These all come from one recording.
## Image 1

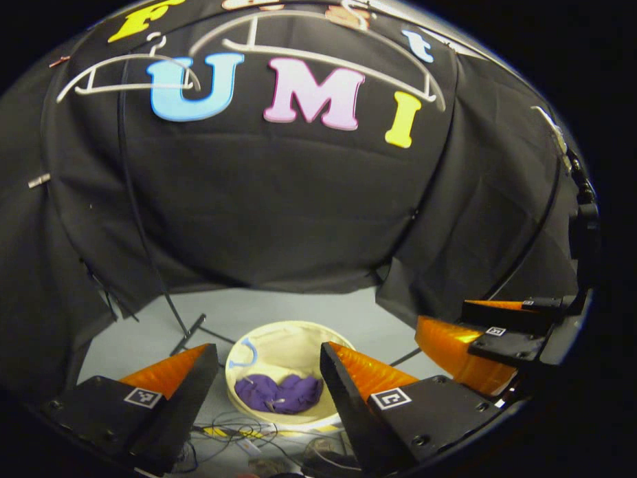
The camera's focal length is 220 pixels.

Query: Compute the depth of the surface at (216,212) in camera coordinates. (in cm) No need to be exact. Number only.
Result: 72
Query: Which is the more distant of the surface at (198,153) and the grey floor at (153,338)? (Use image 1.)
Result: grey floor at (153,338)
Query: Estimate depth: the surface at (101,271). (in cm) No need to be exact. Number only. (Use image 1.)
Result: 67
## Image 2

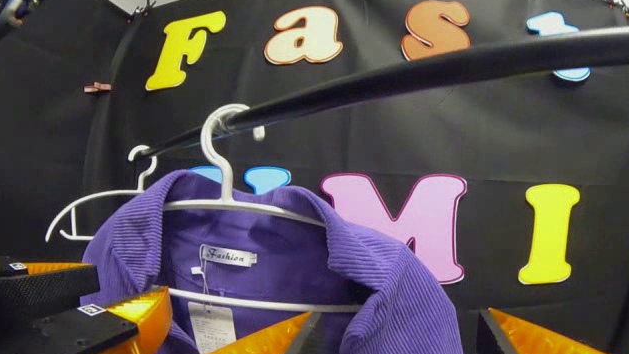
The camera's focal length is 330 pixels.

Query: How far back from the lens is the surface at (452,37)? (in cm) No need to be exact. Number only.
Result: 76
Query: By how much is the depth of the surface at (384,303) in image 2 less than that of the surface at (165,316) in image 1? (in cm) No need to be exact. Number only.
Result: 68
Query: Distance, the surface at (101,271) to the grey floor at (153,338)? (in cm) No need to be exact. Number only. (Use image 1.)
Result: 48
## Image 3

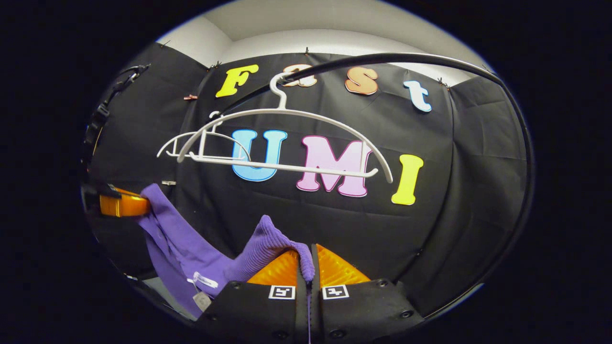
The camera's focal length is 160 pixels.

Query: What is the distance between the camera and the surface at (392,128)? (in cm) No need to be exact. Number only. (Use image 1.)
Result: 70
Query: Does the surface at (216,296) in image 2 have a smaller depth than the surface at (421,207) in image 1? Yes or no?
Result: yes
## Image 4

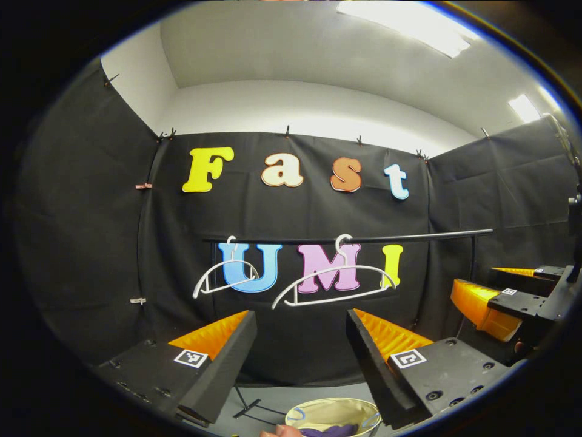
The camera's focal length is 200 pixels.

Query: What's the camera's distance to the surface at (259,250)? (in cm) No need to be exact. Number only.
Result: 91
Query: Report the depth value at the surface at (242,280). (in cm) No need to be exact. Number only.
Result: 88
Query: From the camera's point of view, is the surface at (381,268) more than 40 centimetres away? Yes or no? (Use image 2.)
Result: no
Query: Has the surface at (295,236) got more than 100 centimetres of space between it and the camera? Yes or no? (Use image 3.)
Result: no
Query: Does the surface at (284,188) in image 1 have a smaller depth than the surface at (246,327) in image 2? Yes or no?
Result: no
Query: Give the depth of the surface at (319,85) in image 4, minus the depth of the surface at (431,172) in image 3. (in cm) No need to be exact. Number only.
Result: 78
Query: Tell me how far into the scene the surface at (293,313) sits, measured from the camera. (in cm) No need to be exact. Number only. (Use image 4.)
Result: 84
